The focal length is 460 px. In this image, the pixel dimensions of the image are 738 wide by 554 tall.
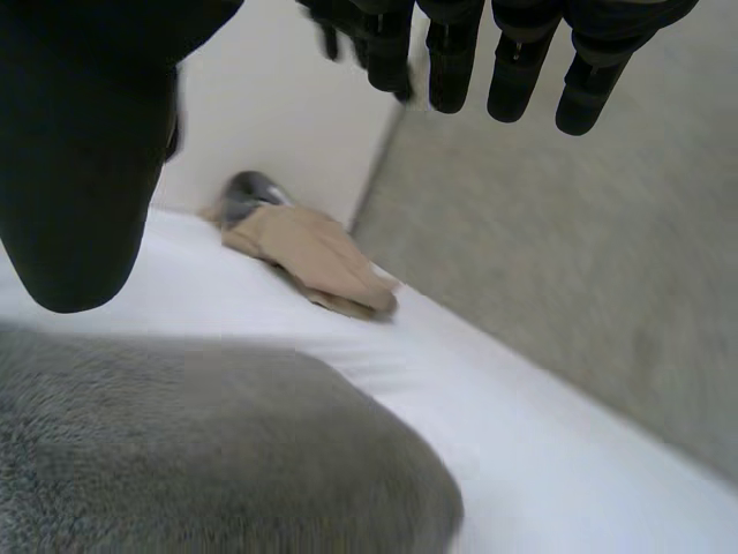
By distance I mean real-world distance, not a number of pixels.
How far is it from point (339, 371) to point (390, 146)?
654 millimetres

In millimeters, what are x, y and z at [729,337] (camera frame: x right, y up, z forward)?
(445, -79, 550)

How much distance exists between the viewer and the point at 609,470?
445 mm

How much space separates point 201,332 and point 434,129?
0.656 m

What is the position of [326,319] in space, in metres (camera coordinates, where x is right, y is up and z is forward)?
(-0.044, -0.053, 0.529)

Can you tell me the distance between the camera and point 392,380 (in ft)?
1.452

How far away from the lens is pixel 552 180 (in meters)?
0.715

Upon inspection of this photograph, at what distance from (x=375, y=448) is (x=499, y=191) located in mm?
577

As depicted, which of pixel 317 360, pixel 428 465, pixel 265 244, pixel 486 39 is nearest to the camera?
pixel 428 465

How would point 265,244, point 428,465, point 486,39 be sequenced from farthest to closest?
1. point 486,39
2. point 265,244
3. point 428,465

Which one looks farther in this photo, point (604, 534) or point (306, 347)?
point (306, 347)

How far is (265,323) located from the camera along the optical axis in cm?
45.4

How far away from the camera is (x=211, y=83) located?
669 mm

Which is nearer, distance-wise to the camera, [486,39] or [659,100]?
[659,100]

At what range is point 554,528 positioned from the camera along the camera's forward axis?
1.039ft

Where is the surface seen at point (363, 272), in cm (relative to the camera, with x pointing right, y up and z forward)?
(-0.2, 0.0, 56.3)

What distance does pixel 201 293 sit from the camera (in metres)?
0.461

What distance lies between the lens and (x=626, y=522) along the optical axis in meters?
0.362

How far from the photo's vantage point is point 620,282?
2.089 ft

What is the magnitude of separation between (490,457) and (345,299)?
0.256 m

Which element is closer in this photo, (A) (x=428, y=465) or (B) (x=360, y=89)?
(A) (x=428, y=465)

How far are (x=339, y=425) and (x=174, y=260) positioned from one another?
30.5cm

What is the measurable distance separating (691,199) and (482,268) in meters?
0.311
